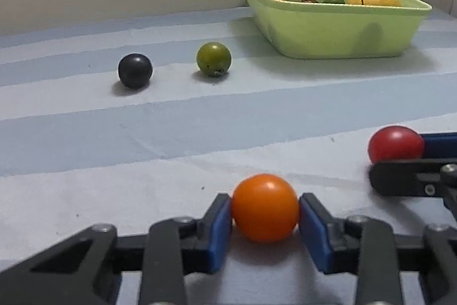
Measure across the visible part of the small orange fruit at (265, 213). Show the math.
Physical size ≈ 2.9 cm
Opposite edges: (265, 173), (265, 244)
Apparent size = 244 - 173 = 71 px
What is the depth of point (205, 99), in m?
0.25
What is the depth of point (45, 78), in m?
0.27
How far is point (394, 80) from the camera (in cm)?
29.6
